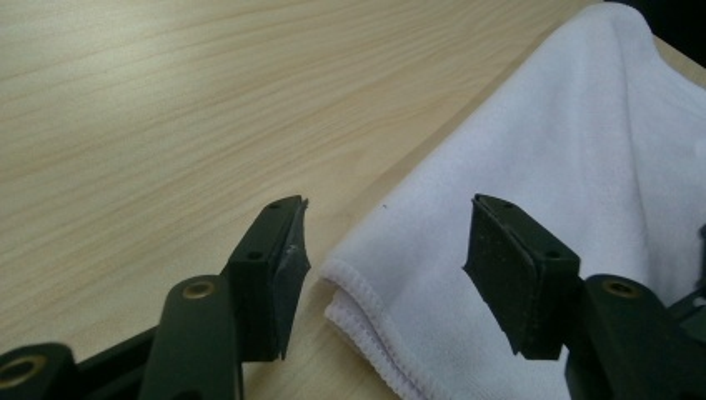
Operator: How far would I have to move to get from the point at (x=540, y=77) to the point at (x=242, y=279) in a straight line? Give it in cm. A rough figure will do. Answer in JSON.
Robot: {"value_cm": 23}
Operator: How far away does the point at (x=267, y=227) sit from the point where this was shot? Give it in cm. A rough figure will do. Answer in JSON.
Robot: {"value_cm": 8}
Operator: How far is the point at (x=139, y=329) to the point at (x=177, y=110)? Give it in cm. A rough figure will do. Answer in JSON.
Robot: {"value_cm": 9}
